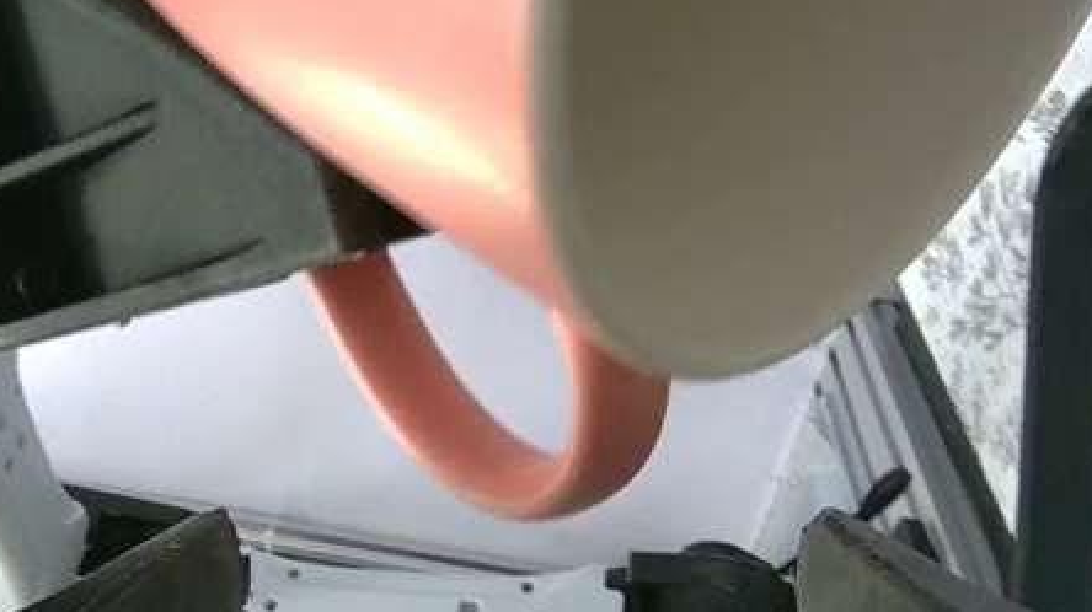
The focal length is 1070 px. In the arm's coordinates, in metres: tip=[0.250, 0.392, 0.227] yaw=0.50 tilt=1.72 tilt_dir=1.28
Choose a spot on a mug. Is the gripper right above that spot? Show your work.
Mug: at (662, 28)
Spot straight below the gripper: right of the image
Gap right in the image ≈ 0.046 m (as if seen from straight overhead; perspective puts the point's pixel left of the landing spot)
Gap up in the image ≈ -0.088 m
Image right, in the arm's axes = (cos(yaw), sin(yaw)) = (cos(0.50), sin(0.50)) = (0.878, 0.479)
Image up, in the arm's axes = (-sin(yaw), cos(yaw)) = (-0.479, 0.878)
Move = gap right × image right + gap up × image up = 0.046 × (0.878, 0.479) + (-0.088) × (-0.479, 0.878) = (0.083, -0.055) m
New position = tip + move = (0.250, 0.392) + (0.083, -0.055) = (0.333, 0.337) m
Length of the move = √(0.083² + (-0.055)²) = 0.100 m
Lined up (within 0.02 m)? 0.100 ≥ 0.02, so no
